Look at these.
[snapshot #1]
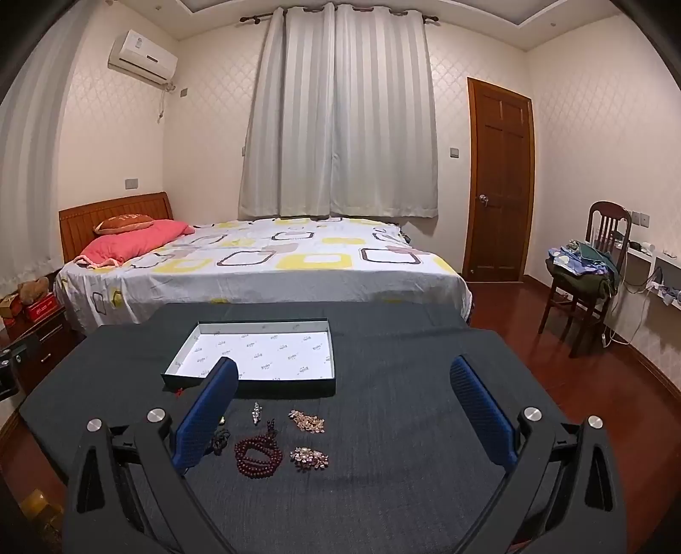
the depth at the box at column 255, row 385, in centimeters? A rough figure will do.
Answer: 40
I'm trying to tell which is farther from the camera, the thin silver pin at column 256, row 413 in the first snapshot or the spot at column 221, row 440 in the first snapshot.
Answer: thin silver pin at column 256, row 413 in the first snapshot
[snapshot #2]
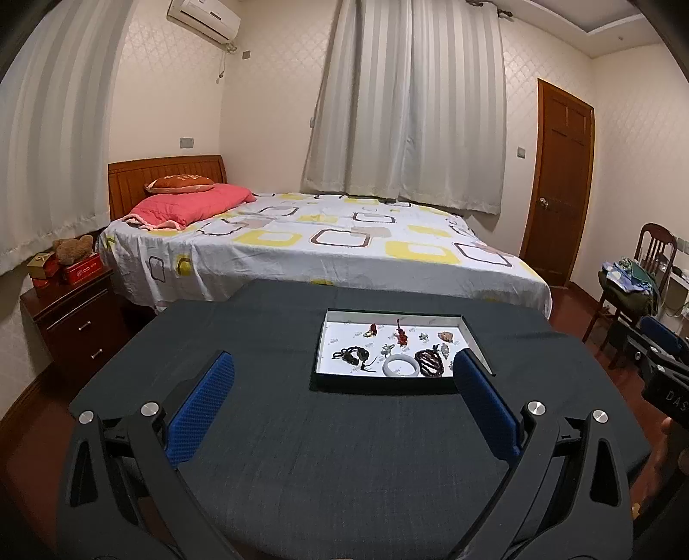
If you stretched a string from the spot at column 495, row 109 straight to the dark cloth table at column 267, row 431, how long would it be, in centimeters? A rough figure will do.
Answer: 251
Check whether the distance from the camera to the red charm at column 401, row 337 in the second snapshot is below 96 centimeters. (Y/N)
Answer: Y
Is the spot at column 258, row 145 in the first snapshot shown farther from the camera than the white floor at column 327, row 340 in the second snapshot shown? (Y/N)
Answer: Y
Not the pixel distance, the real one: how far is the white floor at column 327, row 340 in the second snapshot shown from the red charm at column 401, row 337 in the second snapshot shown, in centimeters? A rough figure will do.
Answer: 16
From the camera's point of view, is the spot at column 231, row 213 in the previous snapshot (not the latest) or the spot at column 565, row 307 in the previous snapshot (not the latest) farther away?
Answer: spot at column 231, row 213 in the previous snapshot (not the latest)
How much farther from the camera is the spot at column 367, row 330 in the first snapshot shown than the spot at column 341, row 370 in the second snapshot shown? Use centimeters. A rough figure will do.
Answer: 17
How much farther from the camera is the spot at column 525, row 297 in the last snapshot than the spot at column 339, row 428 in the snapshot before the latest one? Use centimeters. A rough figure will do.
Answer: 44
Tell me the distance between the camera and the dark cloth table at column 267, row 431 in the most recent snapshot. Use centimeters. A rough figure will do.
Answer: 33
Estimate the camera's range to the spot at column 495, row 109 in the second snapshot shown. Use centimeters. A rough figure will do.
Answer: 163
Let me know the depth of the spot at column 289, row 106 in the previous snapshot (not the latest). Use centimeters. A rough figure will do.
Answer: 174
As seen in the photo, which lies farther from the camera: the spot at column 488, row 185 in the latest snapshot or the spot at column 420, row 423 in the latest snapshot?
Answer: spot at column 488, row 185 in the latest snapshot
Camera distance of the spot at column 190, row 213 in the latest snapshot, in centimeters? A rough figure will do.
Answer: 117
